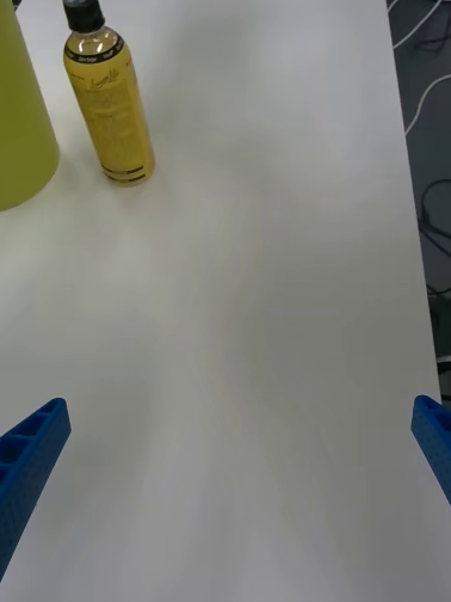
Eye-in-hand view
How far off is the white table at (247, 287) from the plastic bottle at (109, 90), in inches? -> 9.1 inches
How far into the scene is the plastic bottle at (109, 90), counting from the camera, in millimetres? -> 439 millimetres
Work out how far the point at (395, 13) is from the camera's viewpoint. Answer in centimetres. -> 203.4 centimetres
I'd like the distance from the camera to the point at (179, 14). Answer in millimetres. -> 718 millimetres
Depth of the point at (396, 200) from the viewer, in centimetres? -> 52.0 centimetres
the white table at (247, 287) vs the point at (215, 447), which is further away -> the white table at (247, 287)
